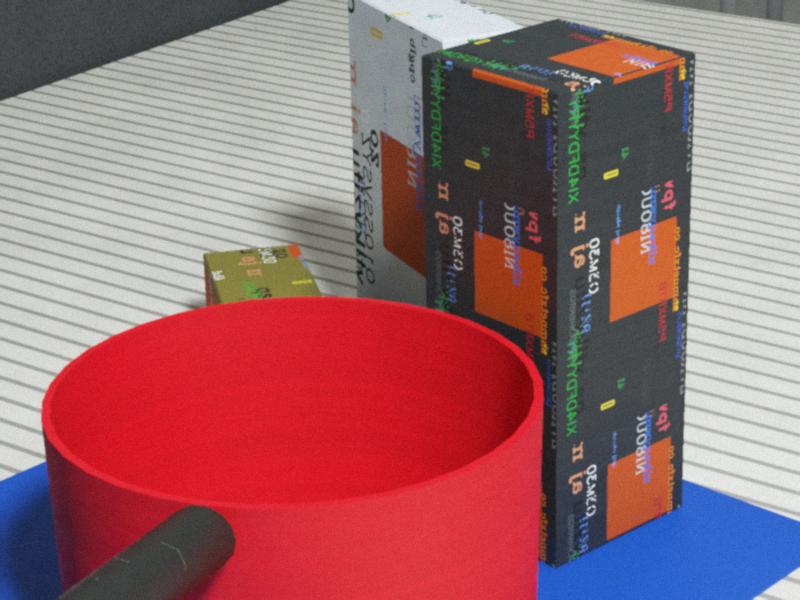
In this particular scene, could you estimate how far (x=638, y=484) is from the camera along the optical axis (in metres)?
0.823

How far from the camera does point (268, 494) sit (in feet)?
2.729

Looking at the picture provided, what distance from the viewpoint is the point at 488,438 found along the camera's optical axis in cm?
78.5

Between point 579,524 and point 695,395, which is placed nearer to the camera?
point 579,524

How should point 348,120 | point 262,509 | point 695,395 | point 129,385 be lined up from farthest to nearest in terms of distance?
point 348,120
point 695,395
point 129,385
point 262,509

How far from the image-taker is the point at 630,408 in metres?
0.807

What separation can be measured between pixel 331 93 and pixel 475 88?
62.6cm

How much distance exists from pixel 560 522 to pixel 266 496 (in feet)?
0.383

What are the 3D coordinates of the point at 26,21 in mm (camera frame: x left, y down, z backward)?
(243, -181, -1397)

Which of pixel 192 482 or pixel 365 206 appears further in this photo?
pixel 365 206

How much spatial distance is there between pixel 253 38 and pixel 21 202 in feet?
1.153

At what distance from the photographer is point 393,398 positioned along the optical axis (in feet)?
2.662

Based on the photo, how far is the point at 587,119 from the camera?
74.6 centimetres

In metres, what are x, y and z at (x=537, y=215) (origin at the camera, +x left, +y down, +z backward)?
(-0.048, -0.030, -0.757)

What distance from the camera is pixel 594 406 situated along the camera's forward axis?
2.598 ft

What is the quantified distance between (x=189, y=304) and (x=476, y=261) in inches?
11.78

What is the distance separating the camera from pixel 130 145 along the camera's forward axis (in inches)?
50.88
